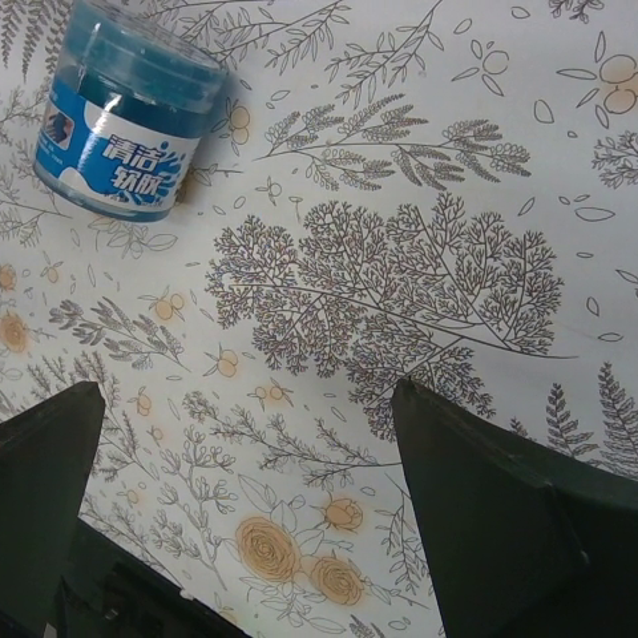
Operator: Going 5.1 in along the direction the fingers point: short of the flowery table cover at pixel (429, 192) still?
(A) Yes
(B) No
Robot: (B) No
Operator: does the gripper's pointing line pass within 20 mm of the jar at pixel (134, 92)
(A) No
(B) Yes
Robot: (A) No
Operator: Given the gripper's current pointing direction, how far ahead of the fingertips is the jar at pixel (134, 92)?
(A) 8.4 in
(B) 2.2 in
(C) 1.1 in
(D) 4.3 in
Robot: (D) 4.3 in
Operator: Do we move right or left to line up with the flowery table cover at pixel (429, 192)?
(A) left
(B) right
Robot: (B) right
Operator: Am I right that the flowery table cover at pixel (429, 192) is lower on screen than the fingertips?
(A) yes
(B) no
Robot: (B) no
